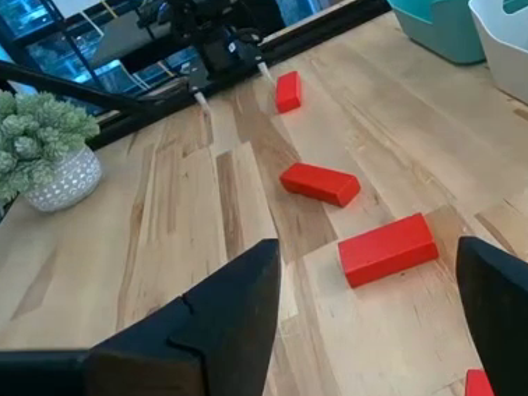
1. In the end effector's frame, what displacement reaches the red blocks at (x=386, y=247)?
right 25 mm, down 90 mm, forward 163 mm
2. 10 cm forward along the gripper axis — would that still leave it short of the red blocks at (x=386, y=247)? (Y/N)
Y
